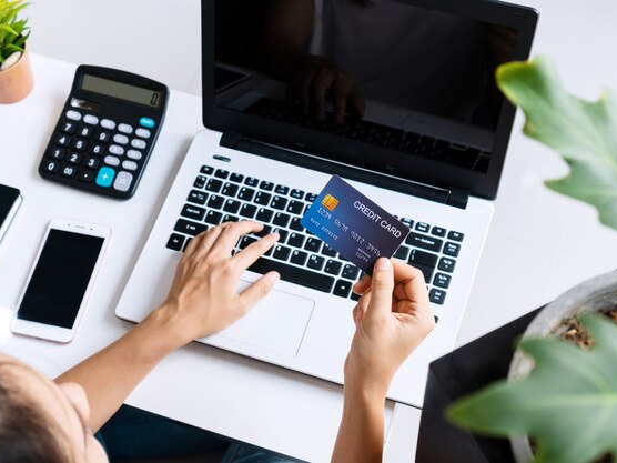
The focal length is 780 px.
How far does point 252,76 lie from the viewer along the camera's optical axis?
102 centimetres

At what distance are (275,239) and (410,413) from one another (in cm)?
42

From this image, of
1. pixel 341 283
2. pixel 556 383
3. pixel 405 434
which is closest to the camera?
pixel 556 383

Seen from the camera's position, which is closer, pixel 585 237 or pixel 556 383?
pixel 556 383

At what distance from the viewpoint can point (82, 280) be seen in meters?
1.04

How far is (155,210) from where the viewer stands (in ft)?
3.63

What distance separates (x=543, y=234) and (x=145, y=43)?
0.81 metres

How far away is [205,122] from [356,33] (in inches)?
11.0

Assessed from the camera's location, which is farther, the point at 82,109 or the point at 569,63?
the point at 569,63

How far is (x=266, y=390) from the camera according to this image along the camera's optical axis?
971mm

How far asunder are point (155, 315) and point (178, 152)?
0.91ft

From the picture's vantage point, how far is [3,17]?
3.58ft

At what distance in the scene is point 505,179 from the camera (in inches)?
47.0

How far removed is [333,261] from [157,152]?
33 cm

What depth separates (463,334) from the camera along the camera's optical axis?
1.15 metres

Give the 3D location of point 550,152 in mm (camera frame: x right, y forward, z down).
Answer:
(386, 1238, -125)

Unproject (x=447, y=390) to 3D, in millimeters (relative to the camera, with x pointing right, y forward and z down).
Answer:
(99, 550, 112)

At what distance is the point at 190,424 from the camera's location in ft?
3.13

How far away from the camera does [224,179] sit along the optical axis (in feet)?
3.57

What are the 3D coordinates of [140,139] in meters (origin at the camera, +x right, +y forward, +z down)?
(-0.24, 1.12, -0.13)

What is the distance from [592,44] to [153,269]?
87 centimetres

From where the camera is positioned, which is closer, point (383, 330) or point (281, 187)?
point (383, 330)

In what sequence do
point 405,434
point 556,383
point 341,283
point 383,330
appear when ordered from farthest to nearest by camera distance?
1. point 405,434
2. point 341,283
3. point 383,330
4. point 556,383
